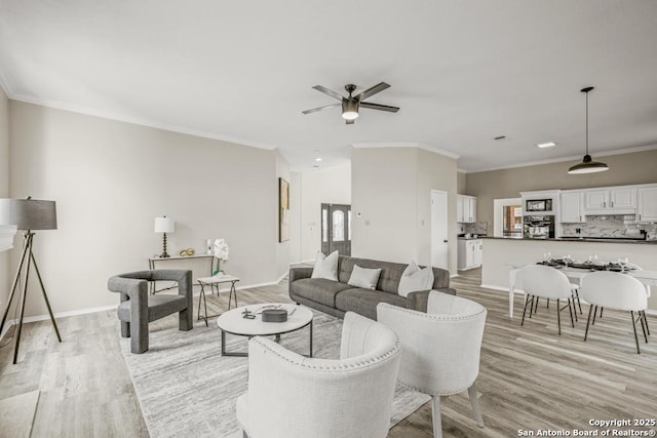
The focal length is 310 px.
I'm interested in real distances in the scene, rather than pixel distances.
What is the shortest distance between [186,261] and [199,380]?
9.96 feet

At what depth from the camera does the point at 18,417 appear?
2.08 metres

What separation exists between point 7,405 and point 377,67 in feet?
13.9

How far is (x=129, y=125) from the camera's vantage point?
480 centimetres

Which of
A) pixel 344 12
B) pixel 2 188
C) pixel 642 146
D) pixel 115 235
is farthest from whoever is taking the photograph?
pixel 642 146

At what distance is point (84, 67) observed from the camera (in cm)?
323

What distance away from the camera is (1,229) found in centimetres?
168

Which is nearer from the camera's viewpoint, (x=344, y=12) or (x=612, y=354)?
(x=344, y=12)

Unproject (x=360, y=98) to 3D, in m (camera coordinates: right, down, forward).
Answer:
(0.37, -1.36, 3.46)

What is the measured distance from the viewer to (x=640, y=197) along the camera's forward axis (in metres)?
6.49

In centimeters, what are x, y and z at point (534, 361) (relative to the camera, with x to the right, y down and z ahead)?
(196, 136, 292)

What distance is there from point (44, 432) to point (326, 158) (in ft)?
21.9

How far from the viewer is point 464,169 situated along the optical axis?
30.3 ft

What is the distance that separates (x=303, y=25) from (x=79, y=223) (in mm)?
4205

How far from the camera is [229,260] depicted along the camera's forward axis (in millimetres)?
5852

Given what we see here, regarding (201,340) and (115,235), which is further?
(115,235)

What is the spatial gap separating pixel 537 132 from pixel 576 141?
4.18 ft

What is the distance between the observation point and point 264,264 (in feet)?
20.9

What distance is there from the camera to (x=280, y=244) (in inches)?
281

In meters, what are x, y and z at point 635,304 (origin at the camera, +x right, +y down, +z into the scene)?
(3.17, 0.88, 3.15)

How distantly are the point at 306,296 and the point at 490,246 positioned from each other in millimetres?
3995

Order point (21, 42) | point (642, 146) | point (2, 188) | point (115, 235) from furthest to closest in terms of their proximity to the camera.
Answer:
1. point (642, 146)
2. point (115, 235)
3. point (2, 188)
4. point (21, 42)

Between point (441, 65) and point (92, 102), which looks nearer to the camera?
point (441, 65)
